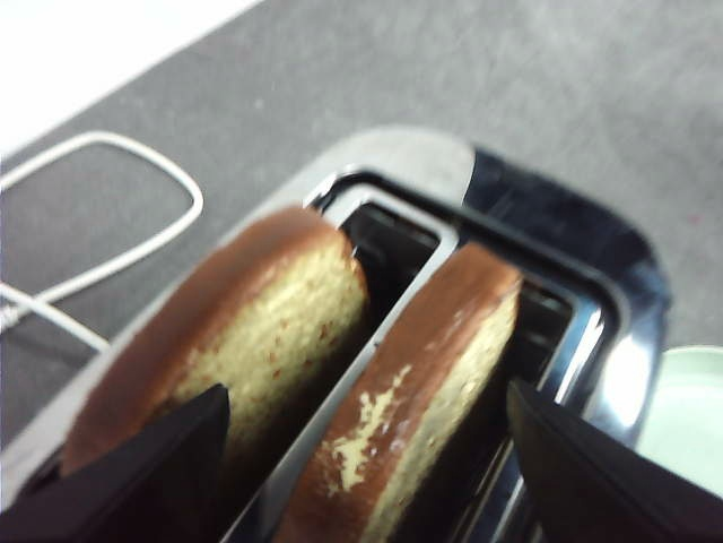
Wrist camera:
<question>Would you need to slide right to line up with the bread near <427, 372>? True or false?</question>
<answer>True.</answer>
